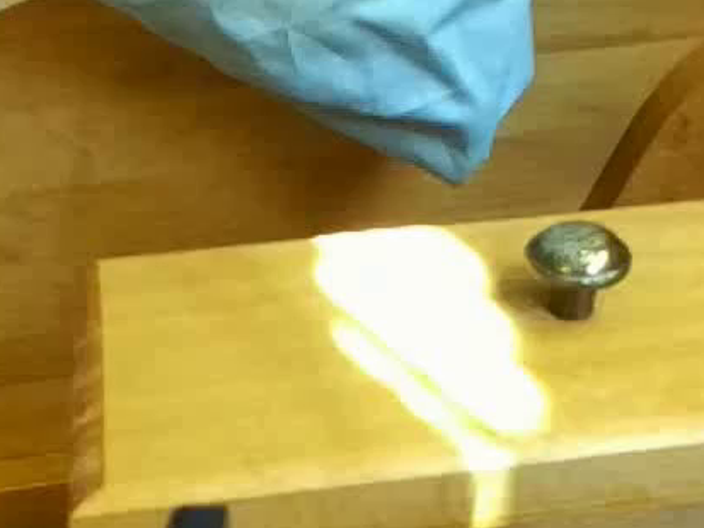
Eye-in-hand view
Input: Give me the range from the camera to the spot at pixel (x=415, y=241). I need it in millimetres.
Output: Approximately 288 mm.
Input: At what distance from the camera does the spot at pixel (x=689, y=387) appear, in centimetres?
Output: The spot at pixel (x=689, y=387) sits about 24.8 cm away.
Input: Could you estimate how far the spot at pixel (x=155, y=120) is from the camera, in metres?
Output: Depth: 0.446 m.
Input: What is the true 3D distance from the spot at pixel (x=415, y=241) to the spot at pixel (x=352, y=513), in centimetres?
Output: Close to 7.6 cm.
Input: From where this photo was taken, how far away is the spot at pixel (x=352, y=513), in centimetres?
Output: About 23.4 cm.
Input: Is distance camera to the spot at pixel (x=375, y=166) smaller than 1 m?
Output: Yes
